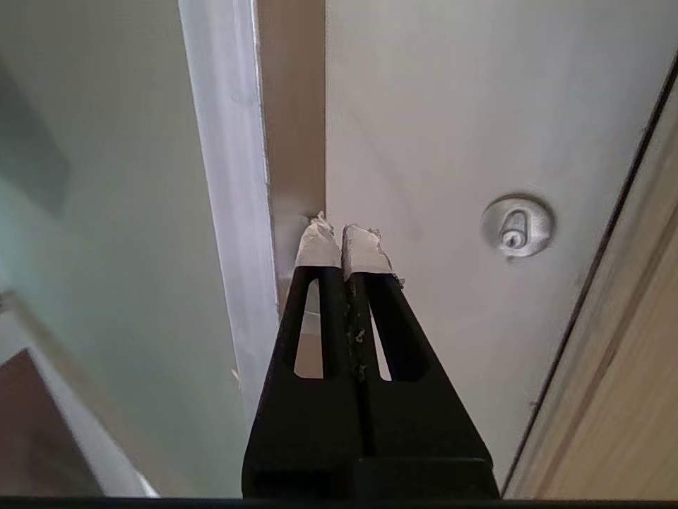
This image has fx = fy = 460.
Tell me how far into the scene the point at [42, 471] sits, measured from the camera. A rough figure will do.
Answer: 72cm.
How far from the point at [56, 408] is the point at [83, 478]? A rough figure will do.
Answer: 17cm.
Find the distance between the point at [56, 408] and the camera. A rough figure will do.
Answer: 72cm.
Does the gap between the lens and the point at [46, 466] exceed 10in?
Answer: Yes.
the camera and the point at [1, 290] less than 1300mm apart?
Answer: Yes.
